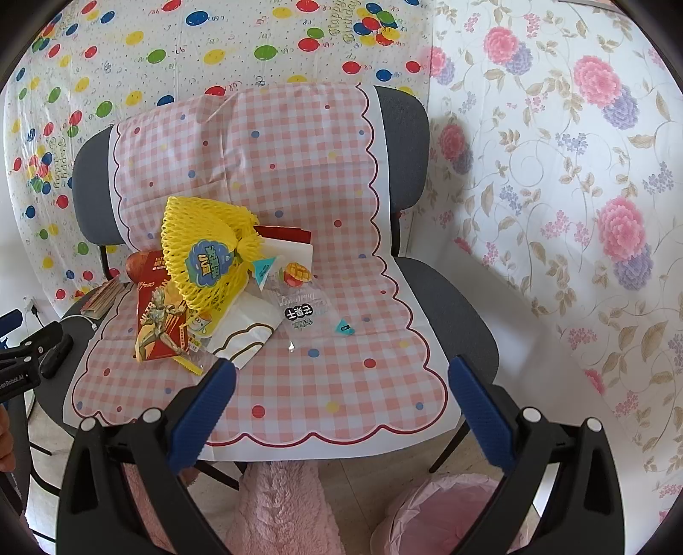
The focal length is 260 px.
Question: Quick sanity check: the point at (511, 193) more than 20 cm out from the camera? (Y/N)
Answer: Y

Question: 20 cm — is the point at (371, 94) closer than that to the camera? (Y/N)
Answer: N

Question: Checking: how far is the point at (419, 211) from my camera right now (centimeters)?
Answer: I'd estimate 82.6 cm.

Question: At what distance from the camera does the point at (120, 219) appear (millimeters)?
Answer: Looks like 401 mm.

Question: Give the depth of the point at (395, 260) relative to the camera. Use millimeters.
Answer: The depth is 521 mm.

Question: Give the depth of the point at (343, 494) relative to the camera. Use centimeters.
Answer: Maybe 52.6 cm.

